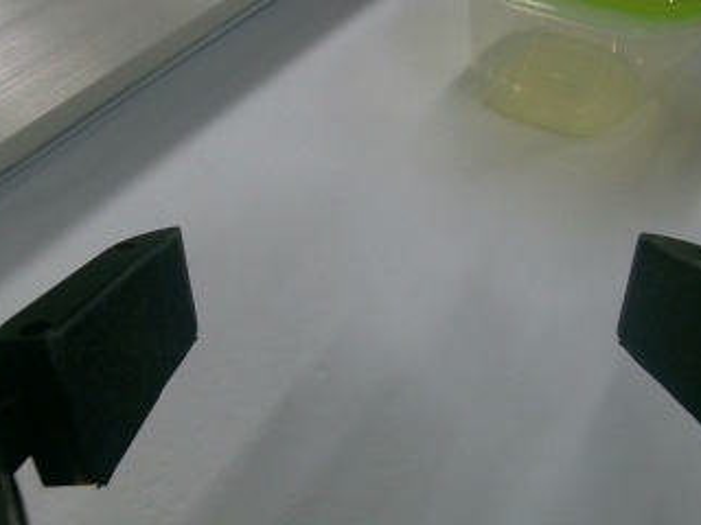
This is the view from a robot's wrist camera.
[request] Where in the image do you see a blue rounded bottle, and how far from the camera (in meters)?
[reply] not in the image
[request] distance from camera to the tub at column 590, row 55?
[reply] 0.214 meters
